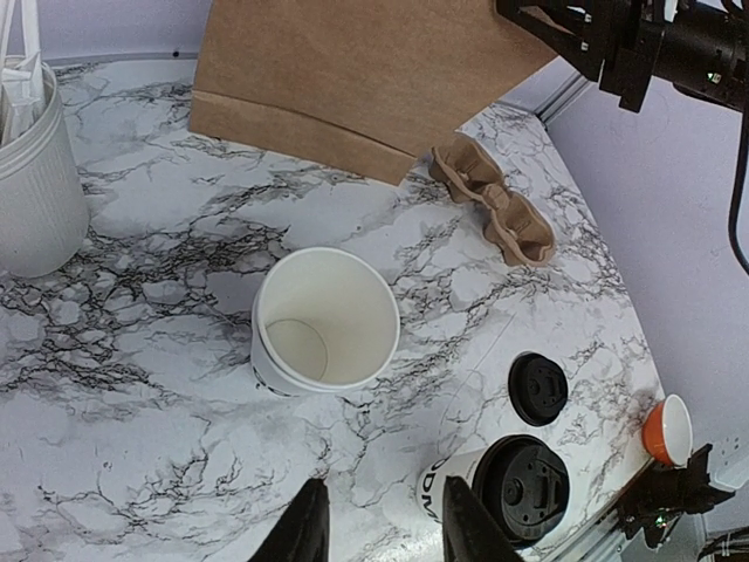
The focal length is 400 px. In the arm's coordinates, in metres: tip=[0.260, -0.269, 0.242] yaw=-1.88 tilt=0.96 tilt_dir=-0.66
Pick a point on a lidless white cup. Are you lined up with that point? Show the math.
Lidless white cup: at (325, 321)
Where the gripper would land if it went straight down: (256, 471)
Gap right in the picture: about 0.040 m
Gap up in the picture: about 0.121 m
Picture right, in the arm's axes = (cos(yaw), sin(yaw)) = (cos(-1.88), sin(-1.88)) = (-0.304, -0.953)
Picture up, in the arm's axes = (-sin(yaw), cos(yaw)) = (0.953, -0.304)
Move = gap right * picture right + gap up * picture up = 0.040 * (-0.304, -0.953) + 0.121 * (0.953, -0.304) = (0.103, -0.075) m
New position = tip + move = (0.260, -0.269) + (0.103, -0.075) = (0.363, -0.344) m
Length of the move = sqrt(0.103^2 + (-0.075)^2) = 0.127 m
Lined up (within 0.02 m)? 0.127 >= 0.02, so no
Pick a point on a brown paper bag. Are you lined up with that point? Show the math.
Brown paper bag: at (352, 84)
Where the gripper would land if it went straight down: (256, 471)
Gap right in the picture: about 0.023 m
Gap up in the picture: about 0.313 m
Picture right, in the arm's axes = (cos(yaw), sin(yaw)) = (cos(-1.88), sin(-1.88)) = (-0.304, -0.953)
Picture up, in the arm's axes = (-sin(yaw), cos(yaw)) = (0.953, -0.304)
Move = gap right * picture right + gap up * picture up = 0.023 * (-0.304, -0.953) + 0.313 * (0.953, -0.304) = (0.291, -0.117) m
New position = tip + move = (0.260, -0.269) + (0.291, -0.117) = (0.551, -0.386) m
Length of the move = sqrt(0.291^2 + (-0.117)^2) = 0.314 m
Lined up (within 0.02 m)? 0.314 >= 0.02, so no
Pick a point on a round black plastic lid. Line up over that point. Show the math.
Round black plastic lid: at (540, 391)
Where the gripper would land if it went straight down: (256, 471)
Gap right in the picture: about 0.301 m
Gap up in the picture: about 0.082 m
Picture right, in the arm's axes = (cos(yaw), sin(yaw)) = (cos(-1.88), sin(-1.88)) = (-0.304, -0.953)
Picture up, in the arm's axes = (-sin(yaw), cos(yaw)) = (0.953, -0.304)
Move = gap right * picture right + gap up * picture up = 0.301 * (-0.304, -0.953) + 0.082 * (0.953, -0.304) = (-0.013, -0.312) m
New position = tip + move = (0.260, -0.269) + (-0.013, -0.312) = (0.247, -0.581) m
Length of the move = sqrt((-0.013)^2 + (-0.312)^2) = 0.312 m
Lined up before the move (within 0.02 m)? 0.312 >= 0.02, so no
